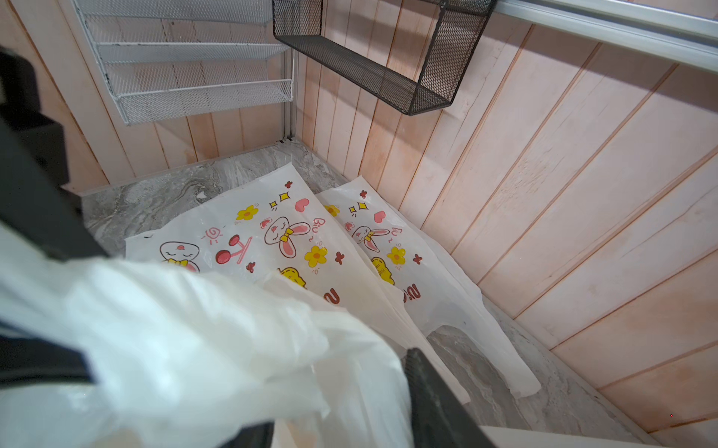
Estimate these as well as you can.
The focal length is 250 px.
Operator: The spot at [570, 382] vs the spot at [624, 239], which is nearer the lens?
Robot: The spot at [624, 239].
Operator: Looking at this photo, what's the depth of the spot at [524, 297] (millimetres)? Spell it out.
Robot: Four hundred forty-six millimetres.
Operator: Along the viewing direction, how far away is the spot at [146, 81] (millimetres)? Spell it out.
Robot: Four hundred forty-five millimetres.
